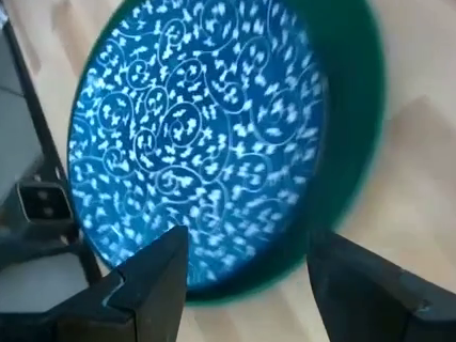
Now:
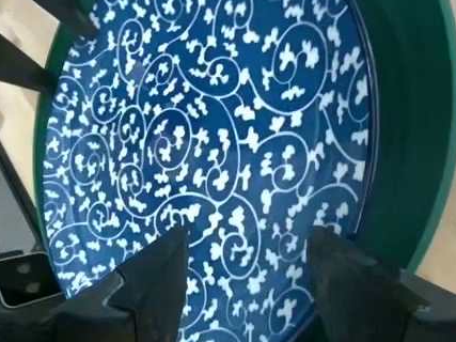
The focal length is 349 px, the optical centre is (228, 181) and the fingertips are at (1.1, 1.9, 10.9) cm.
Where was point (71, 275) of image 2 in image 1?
[82, 194]
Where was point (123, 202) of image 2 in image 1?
[135, 155]
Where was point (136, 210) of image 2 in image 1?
[144, 164]
